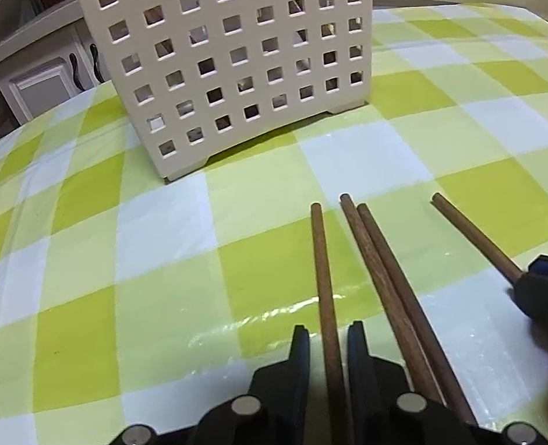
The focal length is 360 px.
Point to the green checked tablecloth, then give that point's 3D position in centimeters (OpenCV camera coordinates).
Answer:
[38, 303], at (-13.7, 4.2, 17.0)

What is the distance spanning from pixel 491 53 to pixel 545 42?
11.1 centimetres

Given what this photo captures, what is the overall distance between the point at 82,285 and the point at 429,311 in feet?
0.556

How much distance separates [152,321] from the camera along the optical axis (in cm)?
14.9

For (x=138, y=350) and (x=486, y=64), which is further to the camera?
(x=486, y=64)

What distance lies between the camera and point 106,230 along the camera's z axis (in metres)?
0.193

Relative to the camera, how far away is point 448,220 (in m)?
0.152

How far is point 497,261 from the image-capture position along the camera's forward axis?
132 mm

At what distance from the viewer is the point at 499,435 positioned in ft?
0.186

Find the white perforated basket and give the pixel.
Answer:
[226, 29]

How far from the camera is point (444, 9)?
0.351 meters

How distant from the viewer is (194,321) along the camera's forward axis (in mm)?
145

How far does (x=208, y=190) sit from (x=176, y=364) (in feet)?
0.316

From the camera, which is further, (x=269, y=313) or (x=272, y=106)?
(x=272, y=106)

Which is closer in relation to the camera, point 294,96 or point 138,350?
point 138,350

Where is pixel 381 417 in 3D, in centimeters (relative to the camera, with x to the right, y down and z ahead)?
(2.4, 4.5, 7.2)

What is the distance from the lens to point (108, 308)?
0.158 m

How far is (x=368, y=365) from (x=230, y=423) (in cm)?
4.2

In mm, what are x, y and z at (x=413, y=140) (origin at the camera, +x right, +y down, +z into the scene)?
(79, -49, 193)
